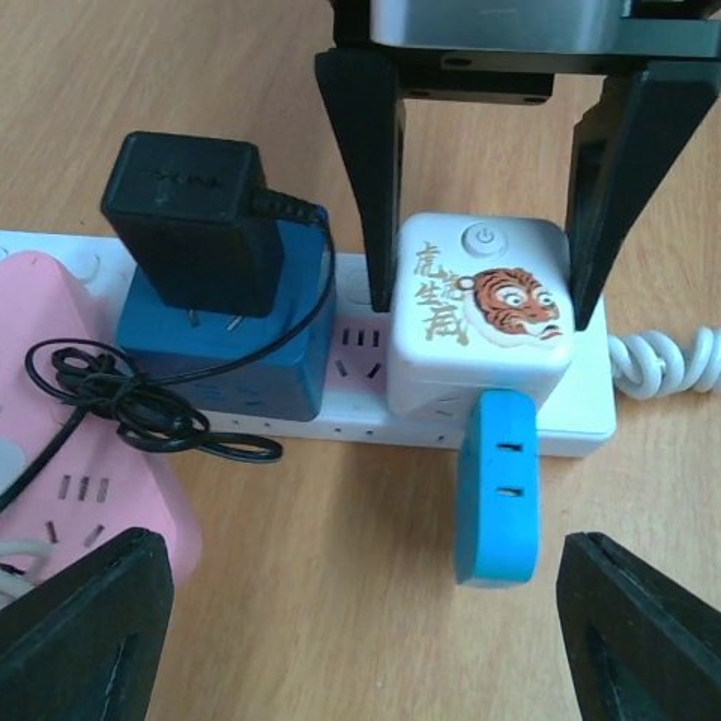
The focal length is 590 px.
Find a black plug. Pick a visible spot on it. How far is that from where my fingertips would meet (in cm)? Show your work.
Where the fingertips would meet: pixel (365, 564), depth ≈ 9.5 cm
Black plug: pixel (181, 191), depth ≈ 13.8 cm
Forward = object depth − fingertip depth = 13.8 − 9.5 = 4.3 cm
Right of the fingertips ≈ -4.3 cm
Down from the fingertips ≈ -7.3 cm
Distance = √(forward² + right² + down²) = √(4.3² + (-4.3)² + (-7.3)²) = 9.5 cm
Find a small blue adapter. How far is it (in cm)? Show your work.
Pixel: (497, 464)
Opposite edges: (496, 588), (501, 391)
Apparent size = √((501 − 496)² + (588 − 391)²) = 197 px
True size ≈ 5.6 cm
Depth = focal length × true size ÷ apparent size = 590 × 5.6 ÷ 197 = 16.8 cm
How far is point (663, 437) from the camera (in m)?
0.26
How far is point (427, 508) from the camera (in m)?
0.24
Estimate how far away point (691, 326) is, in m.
0.28
